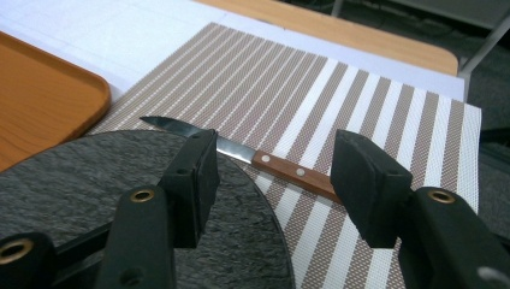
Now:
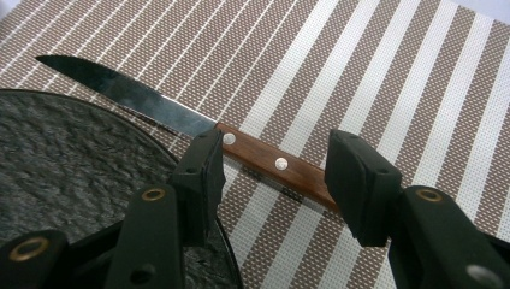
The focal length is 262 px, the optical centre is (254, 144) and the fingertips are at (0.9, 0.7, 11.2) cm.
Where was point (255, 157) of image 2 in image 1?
[283, 169]
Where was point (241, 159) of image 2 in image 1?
[274, 171]
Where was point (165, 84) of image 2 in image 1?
[223, 129]
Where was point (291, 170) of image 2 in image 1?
[308, 175]
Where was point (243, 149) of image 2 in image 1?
[275, 164]
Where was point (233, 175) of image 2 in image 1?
[269, 184]
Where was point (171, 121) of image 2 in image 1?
[227, 151]
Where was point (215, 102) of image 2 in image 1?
[256, 138]
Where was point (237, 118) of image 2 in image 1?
[270, 146]
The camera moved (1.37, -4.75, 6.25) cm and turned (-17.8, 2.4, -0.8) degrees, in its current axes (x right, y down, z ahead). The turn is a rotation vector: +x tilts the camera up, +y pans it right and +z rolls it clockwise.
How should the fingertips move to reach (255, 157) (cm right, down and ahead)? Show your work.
Match in image 1: (283, 169)
Lens distortion: small
Without the rotation = (283, 169) rotated by (17.8, -2.4, 0.8) degrees = (273, 87)
Parallax in y = 87 − 157 = -70 px
Pixels from centre = 87 − 144 = -57 px
Depth = (focal length × move down − pixels from centre × move ahead) / parallax = (262 × (-4.75) − (-57) × 6.25) / (-70) = (-1244.5 − (-356.25)) / (-70) = -888.25 / (-70) = 12.7 cm
Right of the camera = (x − centre x) × depth / focal length = (255 − 254) × 12.7 / 262 = 0.0 cm
Down from the camera = (y − centre y) × depth / focal length = (157 − 144) × 12.7 / 262 = 0.6 cm
Offset = (right, down, depth) − fingertips = (0.0, 0.6, 12.7) − (0.9, 0.7, 11.2) = (-0.9, -0.1, 1.5) cm
Would closing now pinch that exact spot? maybe
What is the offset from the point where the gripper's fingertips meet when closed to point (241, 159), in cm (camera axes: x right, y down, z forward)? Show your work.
Match in image 1: (274, 171)
Lens distortion: small
Without the rotation = (274, 171) rotated by (17.8, -2.4, 0.8) degrees = (263, 89)
Parallax in y = 89 − 159 = -70 px
Pixels from centre = 89 − 144 = -55 px
Depth = (focal length × move down − pixels from centre × move ahead) / parallax = (262 × (-4.75) − (-55) × 6.25) / (-70) = (-1244.5 − (-343.75)) / (-70) = -900.75 / (-70) = 12.9 cm
Right of the camera = (x − centre x) × depth / focal length = (241 − 254) × 12.9 / 262 = -0.6 cm
Down from the camera = (y − centre y) × depth / focal length = (159 − 144) × 12.9 / 262 = 0.7 cm
Offset = (right, down, depth) − fingertips = (-0.6, 0.7, 12.9) − (0.9, 0.7, 11.2) = (-1.5, 0.0, 1.7) cm
Would closing now pinch that exact spot? maybe
